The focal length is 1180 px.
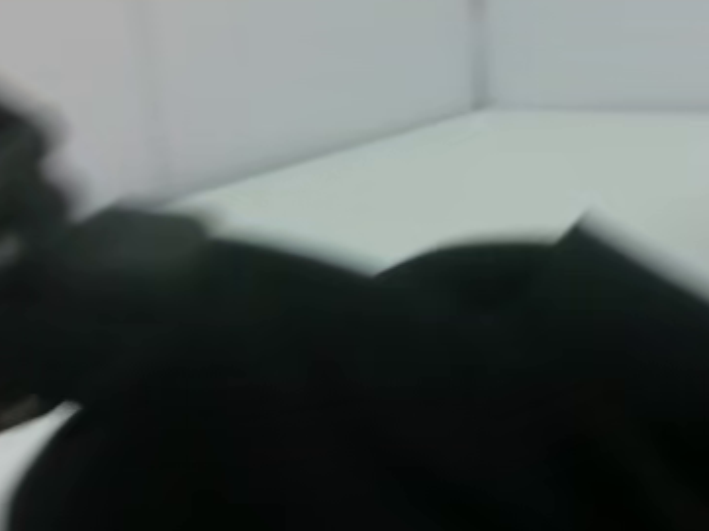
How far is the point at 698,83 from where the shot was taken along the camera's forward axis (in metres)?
1.080

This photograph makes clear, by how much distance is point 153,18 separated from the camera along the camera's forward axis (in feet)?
3.059

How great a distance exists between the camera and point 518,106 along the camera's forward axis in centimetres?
122.2

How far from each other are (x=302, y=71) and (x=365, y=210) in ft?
0.757

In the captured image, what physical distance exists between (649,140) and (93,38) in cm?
45.6

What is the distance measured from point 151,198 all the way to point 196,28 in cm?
13.9

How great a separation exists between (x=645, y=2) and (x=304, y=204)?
403mm

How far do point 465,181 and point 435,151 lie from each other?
13.5cm

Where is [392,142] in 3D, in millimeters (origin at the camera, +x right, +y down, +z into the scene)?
(36, -115, 1118)

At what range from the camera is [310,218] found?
2.824ft

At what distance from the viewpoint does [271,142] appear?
1036 millimetres

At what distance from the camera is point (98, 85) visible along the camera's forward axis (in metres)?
0.908

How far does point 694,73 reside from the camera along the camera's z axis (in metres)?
1.080

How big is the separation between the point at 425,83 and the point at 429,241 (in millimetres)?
442

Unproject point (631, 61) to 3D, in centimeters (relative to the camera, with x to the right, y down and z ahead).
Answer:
(25.9, -18.9, 112.1)

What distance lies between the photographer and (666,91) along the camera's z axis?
1.104 meters

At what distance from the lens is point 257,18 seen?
1.004 metres

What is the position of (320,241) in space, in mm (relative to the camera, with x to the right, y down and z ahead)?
(-23, -15, 785)
